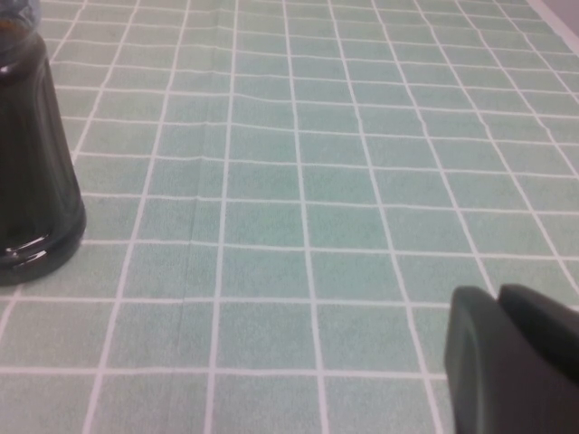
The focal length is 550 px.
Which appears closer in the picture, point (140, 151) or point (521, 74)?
point (140, 151)

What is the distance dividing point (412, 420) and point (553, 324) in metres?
0.18

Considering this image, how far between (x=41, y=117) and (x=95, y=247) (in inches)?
3.55

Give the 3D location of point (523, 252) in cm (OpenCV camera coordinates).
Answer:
(15.2, 1.5, 35.7)

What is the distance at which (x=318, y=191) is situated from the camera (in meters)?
0.38

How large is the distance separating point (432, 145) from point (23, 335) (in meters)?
0.32

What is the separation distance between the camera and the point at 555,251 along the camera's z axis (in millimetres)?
360

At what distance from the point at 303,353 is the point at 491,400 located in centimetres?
20.9

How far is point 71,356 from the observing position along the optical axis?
0.27 meters

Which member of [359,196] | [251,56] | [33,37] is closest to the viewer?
[33,37]

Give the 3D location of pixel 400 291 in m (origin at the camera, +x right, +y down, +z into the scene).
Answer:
(0.065, 0.037, 0.320)

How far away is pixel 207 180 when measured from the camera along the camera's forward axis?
1.249ft

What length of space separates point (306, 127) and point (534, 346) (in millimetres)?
368

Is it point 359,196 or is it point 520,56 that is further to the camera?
point 520,56

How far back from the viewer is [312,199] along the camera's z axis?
0.38m

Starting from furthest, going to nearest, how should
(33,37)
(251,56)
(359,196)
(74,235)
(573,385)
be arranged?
(251,56) → (359,196) → (74,235) → (33,37) → (573,385)

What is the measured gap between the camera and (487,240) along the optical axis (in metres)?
0.36

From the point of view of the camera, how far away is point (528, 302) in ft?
0.35

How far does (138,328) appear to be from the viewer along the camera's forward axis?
0.28m

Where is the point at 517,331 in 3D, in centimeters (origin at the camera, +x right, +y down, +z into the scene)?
(4.0, 1.8, 9.6)

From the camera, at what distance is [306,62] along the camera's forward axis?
1.748 ft

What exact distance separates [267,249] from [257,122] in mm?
147

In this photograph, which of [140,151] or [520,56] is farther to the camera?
[520,56]
